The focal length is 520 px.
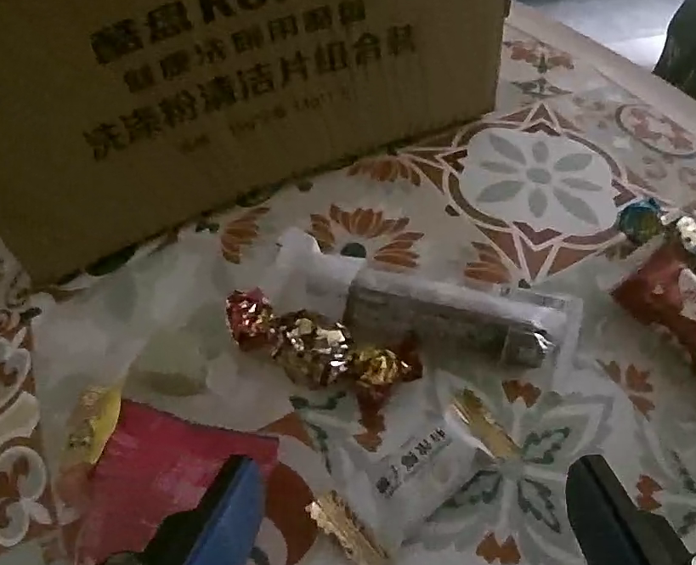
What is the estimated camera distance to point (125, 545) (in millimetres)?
113

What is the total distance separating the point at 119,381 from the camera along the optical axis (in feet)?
0.556

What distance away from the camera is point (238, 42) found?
6.69 inches

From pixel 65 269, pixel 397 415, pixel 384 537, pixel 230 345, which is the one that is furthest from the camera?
pixel 65 269

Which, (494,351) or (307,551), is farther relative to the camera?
(494,351)

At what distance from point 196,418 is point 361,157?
0.138m

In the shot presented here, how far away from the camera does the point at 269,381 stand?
0.548 ft

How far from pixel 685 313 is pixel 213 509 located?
146mm

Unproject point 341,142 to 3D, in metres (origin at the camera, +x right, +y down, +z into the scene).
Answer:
(-0.004, -0.061, 0.221)

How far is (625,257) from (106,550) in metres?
0.201

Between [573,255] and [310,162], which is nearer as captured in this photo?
[573,255]

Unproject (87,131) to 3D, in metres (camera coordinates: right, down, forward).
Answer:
(-0.096, -0.056, 0.168)

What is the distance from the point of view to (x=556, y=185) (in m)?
0.212

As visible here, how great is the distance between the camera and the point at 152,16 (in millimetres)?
150

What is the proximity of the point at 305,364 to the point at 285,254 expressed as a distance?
0.148ft

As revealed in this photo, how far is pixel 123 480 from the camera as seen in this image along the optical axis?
0.408 ft

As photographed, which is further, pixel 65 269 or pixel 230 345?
pixel 65 269

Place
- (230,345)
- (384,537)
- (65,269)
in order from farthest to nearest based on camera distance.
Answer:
1. (65,269)
2. (230,345)
3. (384,537)

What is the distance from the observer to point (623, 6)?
2.246m

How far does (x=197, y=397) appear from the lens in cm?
16.6

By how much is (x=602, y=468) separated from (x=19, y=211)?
0.210m

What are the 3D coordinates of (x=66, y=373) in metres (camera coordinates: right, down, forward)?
(-0.110, 0.032, 0.180)
